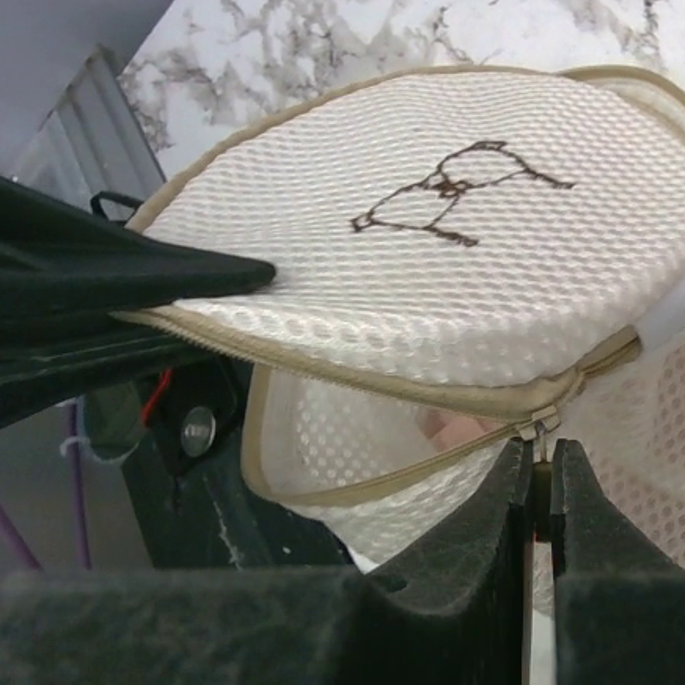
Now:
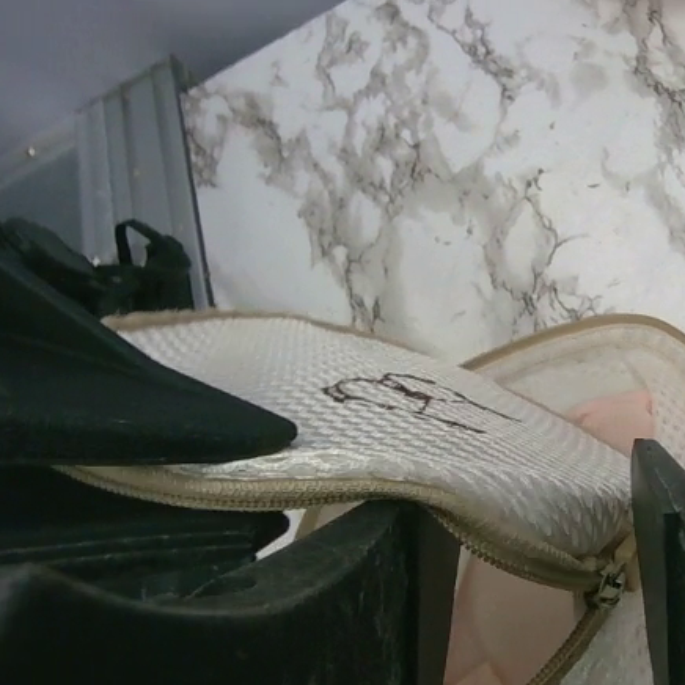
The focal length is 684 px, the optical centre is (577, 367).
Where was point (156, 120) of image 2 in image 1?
[105, 109]
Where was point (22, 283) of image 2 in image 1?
moved
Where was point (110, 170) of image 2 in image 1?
[82, 169]
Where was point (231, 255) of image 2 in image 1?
hidden
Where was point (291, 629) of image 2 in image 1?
on the gripper
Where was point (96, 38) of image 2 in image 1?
[24, 49]
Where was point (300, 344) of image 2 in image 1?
moved
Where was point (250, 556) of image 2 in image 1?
on the gripper
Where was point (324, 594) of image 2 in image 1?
on the gripper
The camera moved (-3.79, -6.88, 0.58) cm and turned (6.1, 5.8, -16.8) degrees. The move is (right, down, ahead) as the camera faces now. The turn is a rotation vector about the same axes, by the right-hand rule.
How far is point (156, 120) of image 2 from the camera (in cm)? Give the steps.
Same point in image 1: (105, 109)
Lens distortion: too large to triangulate
Depth ≈ 52.3 cm
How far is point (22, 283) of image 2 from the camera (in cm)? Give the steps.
Same point in image 1: it moved, so can't triangulate
Depth ≈ 11.7 cm
